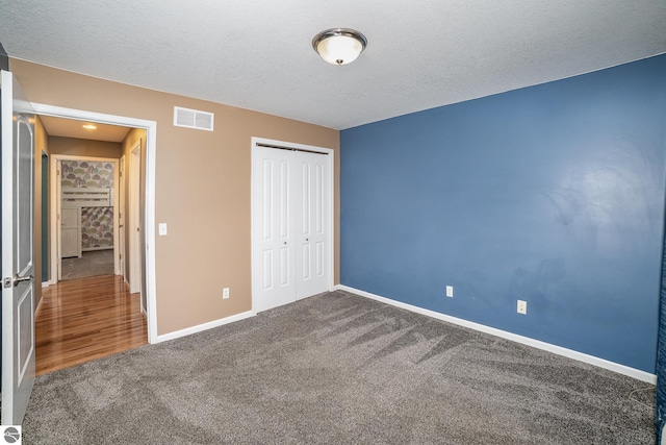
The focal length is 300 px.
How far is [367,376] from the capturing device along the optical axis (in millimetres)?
2463

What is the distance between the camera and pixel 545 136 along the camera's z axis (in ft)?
9.23

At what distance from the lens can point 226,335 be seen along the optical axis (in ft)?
10.6

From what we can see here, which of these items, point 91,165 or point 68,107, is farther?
point 91,165

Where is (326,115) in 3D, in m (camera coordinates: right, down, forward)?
(-0.09, -1.40, 3.94)

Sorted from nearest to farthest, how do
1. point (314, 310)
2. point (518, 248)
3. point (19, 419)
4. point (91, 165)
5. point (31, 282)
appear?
point (19, 419) < point (31, 282) < point (518, 248) < point (314, 310) < point (91, 165)

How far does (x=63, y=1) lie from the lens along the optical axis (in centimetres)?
167

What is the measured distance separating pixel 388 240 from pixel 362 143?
1.48 metres

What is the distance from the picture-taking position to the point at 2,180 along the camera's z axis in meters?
1.66

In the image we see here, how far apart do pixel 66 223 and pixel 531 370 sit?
9806 mm

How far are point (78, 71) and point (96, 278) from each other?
172 inches

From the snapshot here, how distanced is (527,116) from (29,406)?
4.63 m

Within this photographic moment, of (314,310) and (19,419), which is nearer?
(19,419)

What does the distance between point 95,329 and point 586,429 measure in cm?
447

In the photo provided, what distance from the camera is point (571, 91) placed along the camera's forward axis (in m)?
2.67

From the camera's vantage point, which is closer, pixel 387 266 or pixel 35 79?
pixel 35 79

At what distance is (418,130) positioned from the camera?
3779mm

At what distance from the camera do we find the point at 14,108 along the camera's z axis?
5.84 ft

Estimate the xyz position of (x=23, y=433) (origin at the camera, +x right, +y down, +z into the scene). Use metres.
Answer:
(-1.87, 1.27, 1.83)

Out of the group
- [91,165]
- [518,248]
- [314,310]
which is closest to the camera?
[518,248]

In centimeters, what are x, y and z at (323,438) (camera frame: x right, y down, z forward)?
(-6, 129, 181)

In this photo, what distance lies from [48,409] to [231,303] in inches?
68.6

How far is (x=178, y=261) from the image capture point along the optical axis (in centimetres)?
320
